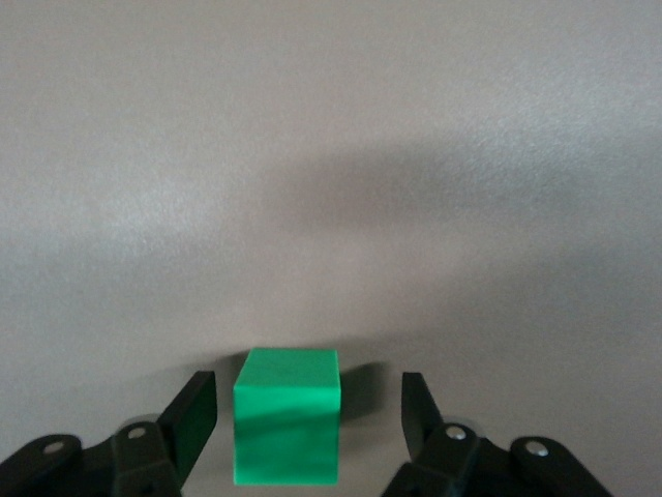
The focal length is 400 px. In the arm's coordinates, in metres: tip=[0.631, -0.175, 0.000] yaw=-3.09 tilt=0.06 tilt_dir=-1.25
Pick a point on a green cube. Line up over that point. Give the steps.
Green cube: at (288, 431)
Spot straight below the gripper: (308, 404)
Gap right in the picture ≈ -0.005 m
Gap up in the picture ≈ 0.001 m
Picture right, in the arm's axes = (cos(yaw), sin(yaw)) = (cos(-3.09), sin(-3.09)) = (-0.999, -0.052)
Picture up, in the arm's axes = (-sin(yaw), cos(yaw)) = (0.052, -0.999)
Move = gap right × picture right + gap up × picture up = -0.005 × (-0.999, -0.052) + 0.001 × (0.052, -0.999) = (0.005, -0.001) m
New position = tip + move = (0.631, -0.175) + (0.005, -0.001) = (0.636, -0.176) m
Length of the move = √(0.005² + (-0.001)²) = 0.005 m
Lined up before moving (within 0.02 m)? 0.005 < 0.02, so yes
